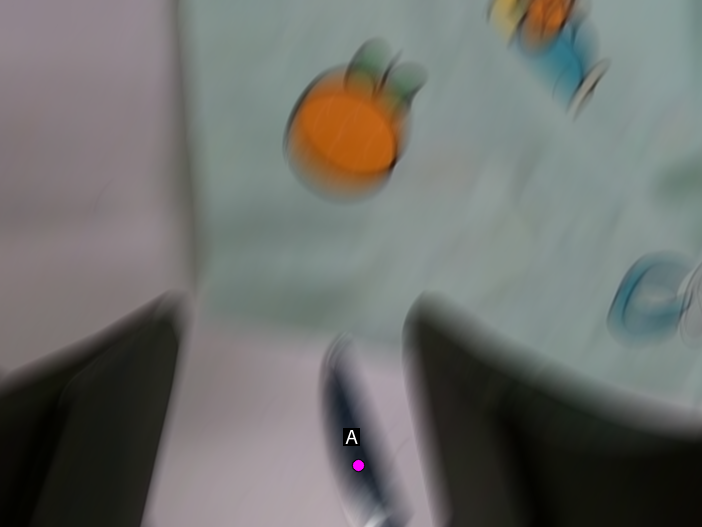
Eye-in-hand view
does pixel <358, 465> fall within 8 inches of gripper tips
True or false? true
